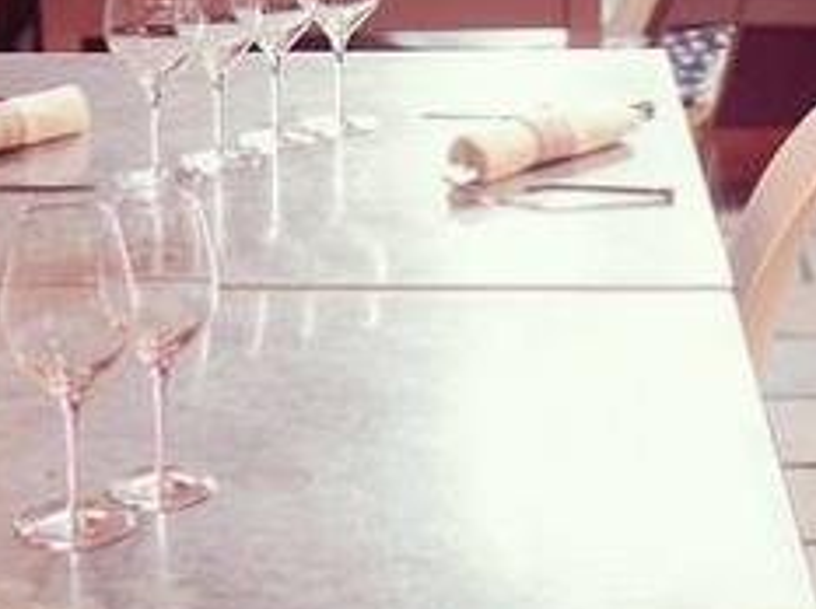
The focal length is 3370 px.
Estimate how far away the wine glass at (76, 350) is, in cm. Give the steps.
Endpoints: (65, 195), (65, 554)
Real size ≈ 23.9 cm
Apparent size = 554 - 195 = 359 px
Distance = focal length * real size / apparent size = 3370 * 23.9 / 359 = 224.4 cm
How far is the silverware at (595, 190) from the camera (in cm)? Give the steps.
Endpoints: (522, 186), (674, 195)
Real size ≈ 14.1 cm
Apparent size = sqrt((674 - 522)^2 + (195 - 186)^2) = 152 px
Distance = focal length * real size / apparent size = 3370 * 14.1 / 152 = 312.6 cm
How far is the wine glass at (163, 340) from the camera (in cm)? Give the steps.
Endpoints: (165, 176), (165, 516)
Real size ≈ 23.3 cm
Apparent size = 516 - 176 = 340 px
Distance = focal length * real size / apparent size = 3370 * 23.3 / 340 = 230.9 cm
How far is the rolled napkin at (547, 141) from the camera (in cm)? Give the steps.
Endpoints: (445, 155), (646, 120)
Real size ≈ 19.2 cm
Apparent size = sqrt((646 - 445)^2 + (155 - 120)^2) = 204 px
Distance = focal length * real size / apparent size = 3370 * 19.2 / 204 = 317.2 cm
